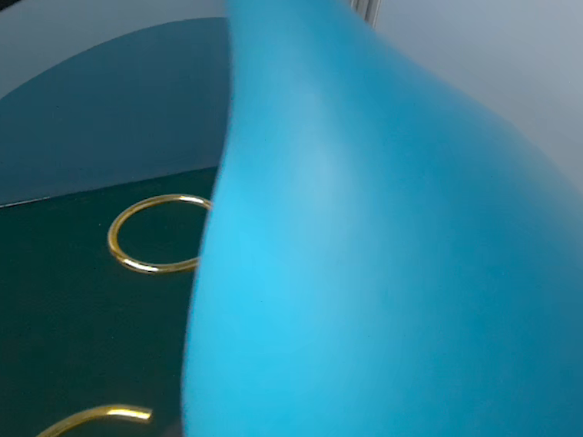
point (243, 369) depth from viewpoint: 0.069 m
depth to point (122, 290): 0.660 m
point (67, 258)/point (2, 385) farther from lens: Point (67, 258)
point (150, 436) z distance from camera: 0.544 m
